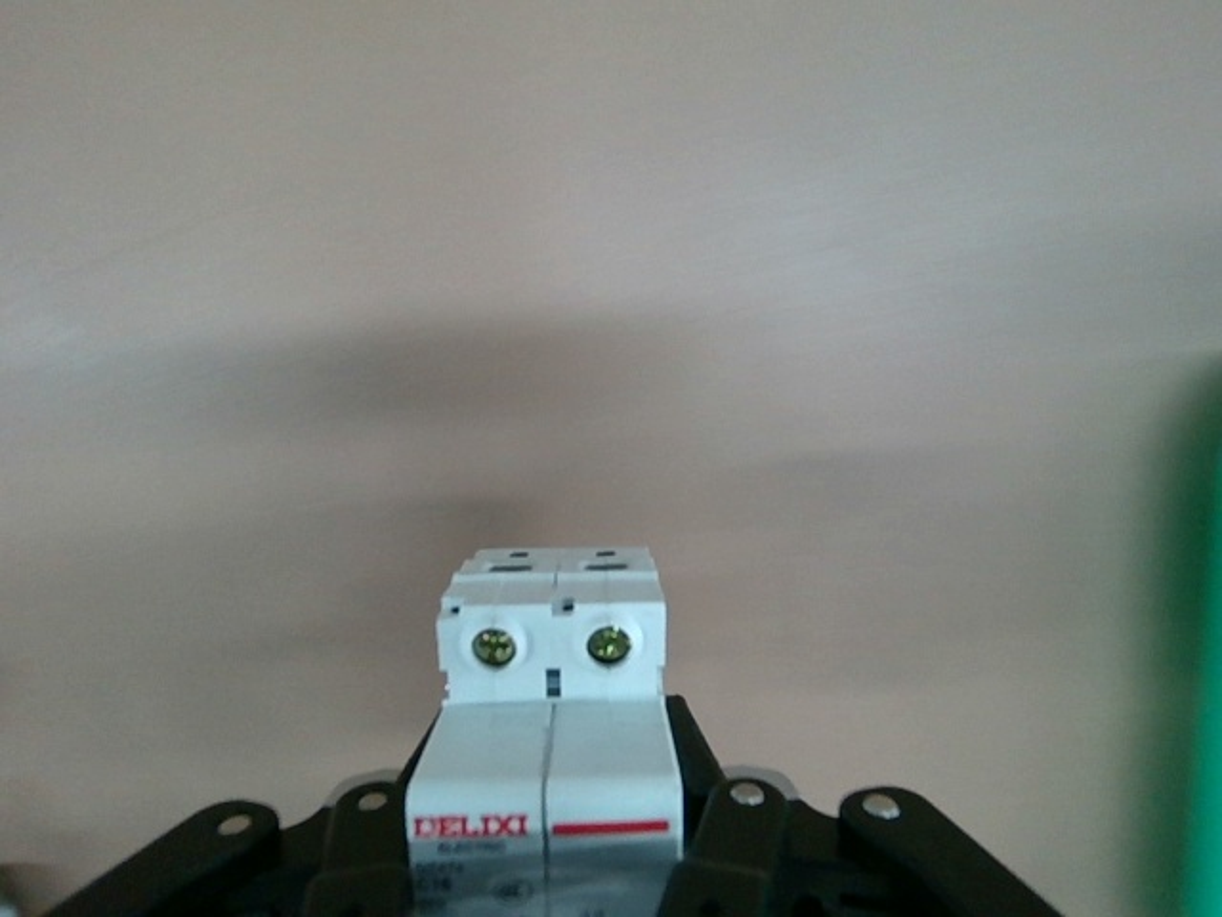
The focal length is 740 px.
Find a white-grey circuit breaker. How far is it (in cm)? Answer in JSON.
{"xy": [545, 791], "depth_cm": 10.2}
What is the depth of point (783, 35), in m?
0.21
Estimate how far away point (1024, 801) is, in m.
0.26
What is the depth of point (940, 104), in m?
0.21
